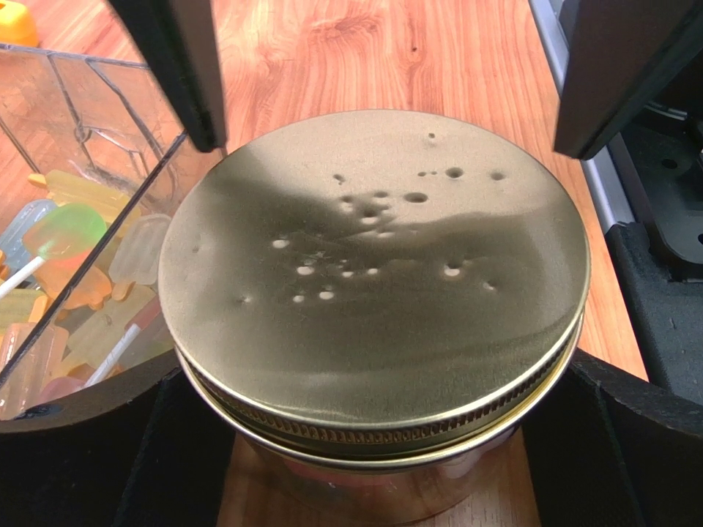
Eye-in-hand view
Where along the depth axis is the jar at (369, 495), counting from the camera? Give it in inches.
3.9 inches

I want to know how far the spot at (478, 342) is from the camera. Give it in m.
0.074 metres

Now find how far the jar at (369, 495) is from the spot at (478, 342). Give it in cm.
4.6 centimetres

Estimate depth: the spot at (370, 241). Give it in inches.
3.5 inches

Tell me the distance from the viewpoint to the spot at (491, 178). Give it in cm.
9.7 centimetres

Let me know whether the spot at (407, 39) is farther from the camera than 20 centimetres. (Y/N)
Y

